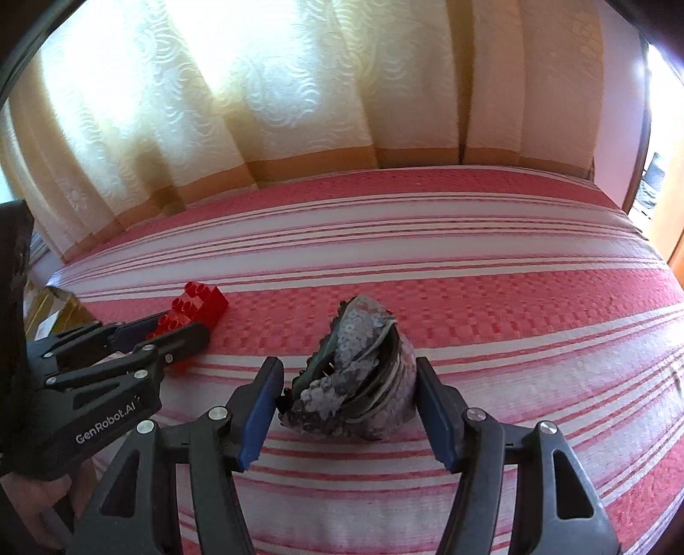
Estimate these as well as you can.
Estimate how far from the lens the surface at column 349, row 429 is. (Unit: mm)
93 millimeters.
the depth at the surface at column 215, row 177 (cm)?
27.8 centimeters.
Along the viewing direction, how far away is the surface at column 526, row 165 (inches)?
10.4 inches.
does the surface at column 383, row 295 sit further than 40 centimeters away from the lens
No.
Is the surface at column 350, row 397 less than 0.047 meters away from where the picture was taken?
No.
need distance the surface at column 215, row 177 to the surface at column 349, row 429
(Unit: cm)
31.9 centimeters.
